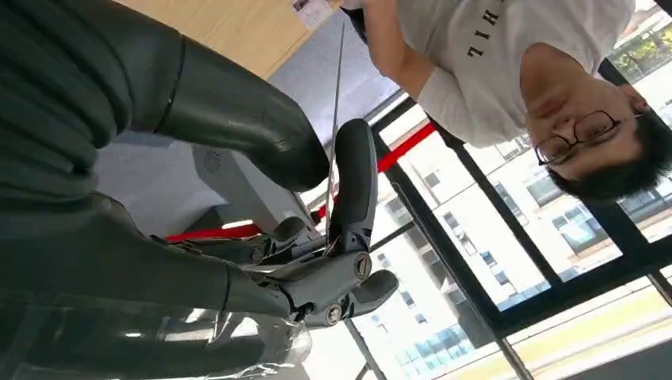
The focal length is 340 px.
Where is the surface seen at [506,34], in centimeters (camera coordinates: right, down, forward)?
(35.9, -33.4, 71.7)

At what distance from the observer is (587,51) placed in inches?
27.06

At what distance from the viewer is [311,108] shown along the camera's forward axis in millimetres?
2546

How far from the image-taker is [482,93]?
0.762 metres

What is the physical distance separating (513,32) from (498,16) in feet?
0.156

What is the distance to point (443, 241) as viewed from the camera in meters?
3.170

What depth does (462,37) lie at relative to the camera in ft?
2.508

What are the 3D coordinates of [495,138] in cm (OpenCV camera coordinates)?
(37.3, -12.6, 80.1)

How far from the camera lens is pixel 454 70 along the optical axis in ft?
2.583

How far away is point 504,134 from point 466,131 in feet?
0.275

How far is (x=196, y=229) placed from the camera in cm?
314.6

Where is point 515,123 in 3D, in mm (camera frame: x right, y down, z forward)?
(398, -155, 759)

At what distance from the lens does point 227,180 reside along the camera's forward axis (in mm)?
1333

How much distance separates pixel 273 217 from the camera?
4.123 ft
